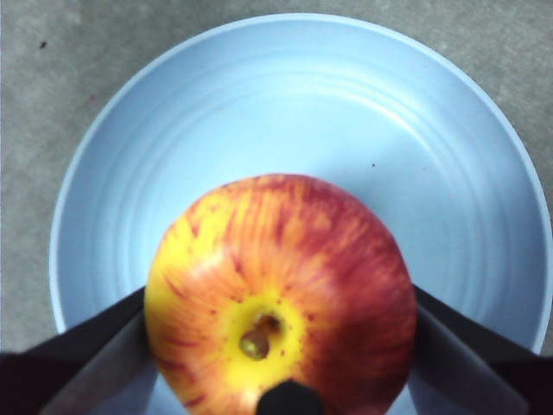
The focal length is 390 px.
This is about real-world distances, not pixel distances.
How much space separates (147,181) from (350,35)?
112 mm

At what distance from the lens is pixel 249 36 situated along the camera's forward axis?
0.175 meters

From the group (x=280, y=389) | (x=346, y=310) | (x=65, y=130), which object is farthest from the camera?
(x=65, y=130)

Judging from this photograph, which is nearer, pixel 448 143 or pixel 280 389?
pixel 280 389

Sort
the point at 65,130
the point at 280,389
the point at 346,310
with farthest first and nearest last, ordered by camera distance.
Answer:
the point at 65,130
the point at 346,310
the point at 280,389

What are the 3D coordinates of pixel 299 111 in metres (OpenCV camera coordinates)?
(0.008, -0.046, 0.187)

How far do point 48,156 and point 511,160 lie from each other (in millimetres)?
211

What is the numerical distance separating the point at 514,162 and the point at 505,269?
44 mm

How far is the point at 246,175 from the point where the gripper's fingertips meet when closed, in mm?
67

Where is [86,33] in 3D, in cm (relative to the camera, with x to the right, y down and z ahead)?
(-10.2, -9.0, 20.4)

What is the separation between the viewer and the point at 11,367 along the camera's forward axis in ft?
0.192

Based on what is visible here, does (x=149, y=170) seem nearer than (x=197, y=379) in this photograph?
No

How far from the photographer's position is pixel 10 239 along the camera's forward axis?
185mm

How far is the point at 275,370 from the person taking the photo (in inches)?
3.28

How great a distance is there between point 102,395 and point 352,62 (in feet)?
0.527

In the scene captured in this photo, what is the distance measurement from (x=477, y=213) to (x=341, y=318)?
118 millimetres

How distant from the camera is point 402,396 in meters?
0.160

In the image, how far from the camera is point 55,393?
6.9cm

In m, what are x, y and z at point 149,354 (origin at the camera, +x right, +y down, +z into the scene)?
(-0.036, 0.040, 0.105)

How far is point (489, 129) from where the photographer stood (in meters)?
0.166

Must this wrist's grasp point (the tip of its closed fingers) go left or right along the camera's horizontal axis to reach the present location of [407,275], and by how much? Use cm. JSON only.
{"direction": "right", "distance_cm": 3.0}

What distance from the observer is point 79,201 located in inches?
6.51

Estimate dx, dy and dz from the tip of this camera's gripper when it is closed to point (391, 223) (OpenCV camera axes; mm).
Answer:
(49, -18, 43)

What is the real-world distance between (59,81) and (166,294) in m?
0.164

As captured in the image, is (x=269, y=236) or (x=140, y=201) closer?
(x=269, y=236)

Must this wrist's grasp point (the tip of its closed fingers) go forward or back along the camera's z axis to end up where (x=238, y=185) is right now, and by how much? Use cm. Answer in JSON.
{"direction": "back", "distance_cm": 4.1}

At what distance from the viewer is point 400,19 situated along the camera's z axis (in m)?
0.197
